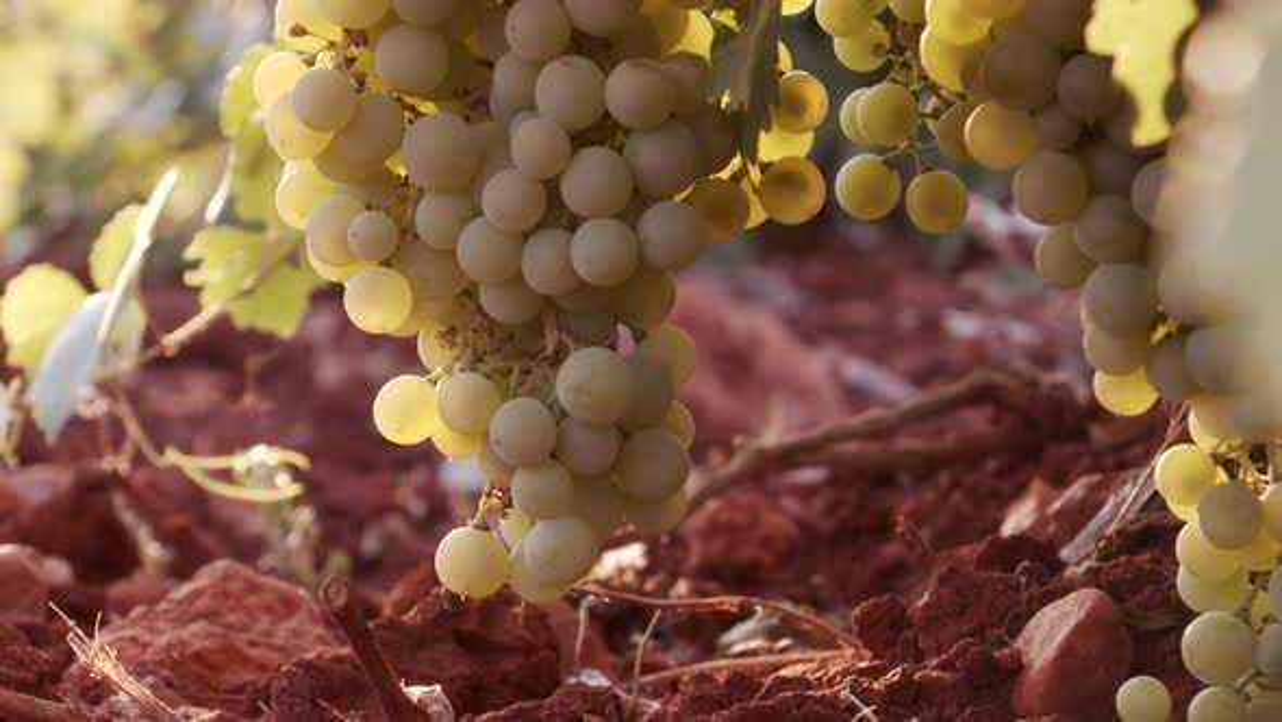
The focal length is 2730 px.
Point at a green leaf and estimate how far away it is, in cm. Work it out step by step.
Pixel: (68, 368)
Opposite edges: (42, 431), (98, 294)
Span in pixels = √((98 − 42)² + (431 − 294)²) = 148 px
Real span ≈ 4.1 cm
Depth = focal length × real span / span in pixels = 2730 × 4.1 / 148 = 75.6 cm
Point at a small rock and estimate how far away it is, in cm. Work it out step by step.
Pixel: (211, 638)
Opposite edges: (64, 677), (318, 612)
Span in pixels = √((318 − 64)² + (677 − 612)²) = 262 px
Real span ≈ 6.8 cm
Depth = focal length × real span / span in pixels = 2730 × 6.8 / 262 = 70.9 cm
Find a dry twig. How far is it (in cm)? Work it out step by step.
Pixel: (726, 607)
Opposite edges: (574, 588), (857, 640)
Span in pixels = √((857 − 574)² + (640 − 588)²) = 288 px
Real span ≈ 7.2 cm
Depth = focal length × real span / span in pixels = 2730 × 7.2 / 288 = 68.2 cm
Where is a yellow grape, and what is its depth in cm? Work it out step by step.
Pixel: (1000, 135)
Opposite edges: (968, 127), (1039, 146)
Span in pixels = √((1039 − 968)² + (146 − 127)²) = 73 px
Real span ≈ 1.5 cm
Depth = focal length × real span / span in pixels = 2730 × 1.5 / 73 = 56.1 cm
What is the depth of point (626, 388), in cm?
54.1
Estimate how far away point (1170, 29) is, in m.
0.516
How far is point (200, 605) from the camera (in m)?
0.717
